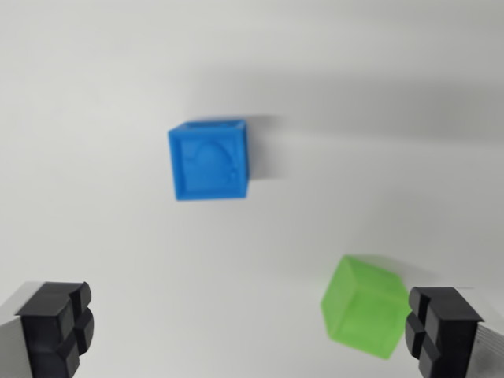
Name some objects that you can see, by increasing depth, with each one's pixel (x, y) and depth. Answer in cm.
- blue cube: [209, 160], 29.5 cm
- green cube: [365, 306], 31.9 cm

